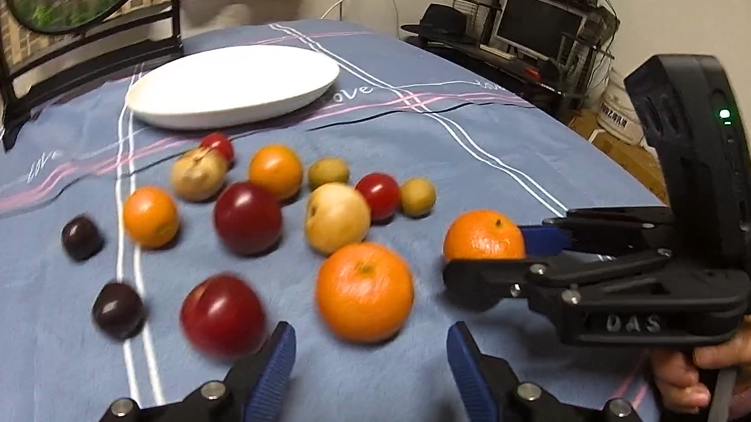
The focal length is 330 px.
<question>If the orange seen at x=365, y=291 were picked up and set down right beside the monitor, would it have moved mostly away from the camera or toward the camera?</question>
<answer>away from the camera</answer>
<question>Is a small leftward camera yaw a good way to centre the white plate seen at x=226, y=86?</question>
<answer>yes</answer>
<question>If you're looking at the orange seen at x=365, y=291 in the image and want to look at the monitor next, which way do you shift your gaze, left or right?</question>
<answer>right</answer>
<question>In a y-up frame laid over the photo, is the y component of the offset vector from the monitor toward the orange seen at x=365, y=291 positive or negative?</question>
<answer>negative</answer>
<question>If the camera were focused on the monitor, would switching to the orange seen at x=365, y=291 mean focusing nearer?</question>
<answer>yes</answer>
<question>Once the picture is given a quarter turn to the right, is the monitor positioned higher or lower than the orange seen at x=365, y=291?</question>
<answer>lower</answer>
